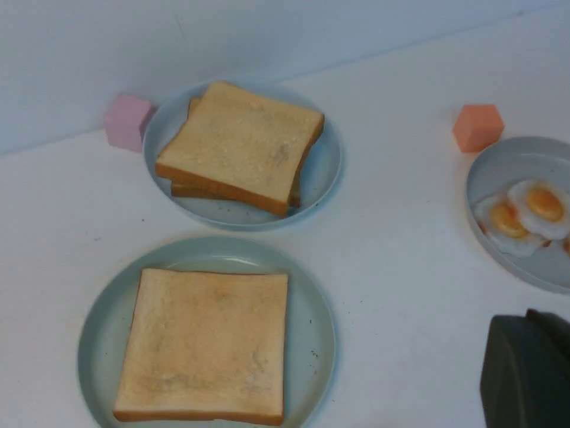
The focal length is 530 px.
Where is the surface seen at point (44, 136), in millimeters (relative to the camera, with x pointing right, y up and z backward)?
(-230, 74, -533)

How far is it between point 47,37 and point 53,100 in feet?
0.213

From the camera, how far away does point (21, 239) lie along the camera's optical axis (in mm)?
476

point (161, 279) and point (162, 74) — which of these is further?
point (162, 74)

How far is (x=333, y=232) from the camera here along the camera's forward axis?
20.29 inches

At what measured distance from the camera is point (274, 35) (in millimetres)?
565

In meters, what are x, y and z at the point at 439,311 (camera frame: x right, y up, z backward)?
(0.137, -0.087, -0.468)

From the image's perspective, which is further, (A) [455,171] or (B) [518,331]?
(A) [455,171]

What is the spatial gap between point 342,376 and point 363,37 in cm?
39.8

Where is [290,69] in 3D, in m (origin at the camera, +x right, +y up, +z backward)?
(0.006, 0.164, -0.611)

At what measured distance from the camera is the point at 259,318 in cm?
41.6

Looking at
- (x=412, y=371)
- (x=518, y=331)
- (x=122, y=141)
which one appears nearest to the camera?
(x=518, y=331)

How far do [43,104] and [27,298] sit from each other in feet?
0.593

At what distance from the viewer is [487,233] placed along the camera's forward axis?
20.05 inches

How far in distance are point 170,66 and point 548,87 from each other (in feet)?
1.573

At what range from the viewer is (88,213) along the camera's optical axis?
49.8 centimetres

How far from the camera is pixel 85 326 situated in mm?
408

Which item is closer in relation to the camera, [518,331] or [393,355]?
[518,331]

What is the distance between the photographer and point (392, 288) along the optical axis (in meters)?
0.480

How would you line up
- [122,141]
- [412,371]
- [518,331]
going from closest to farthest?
1. [518,331]
2. [412,371]
3. [122,141]

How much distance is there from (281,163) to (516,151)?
271 millimetres

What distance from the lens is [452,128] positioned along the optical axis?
0.623 m

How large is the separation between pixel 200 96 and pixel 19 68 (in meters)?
0.168
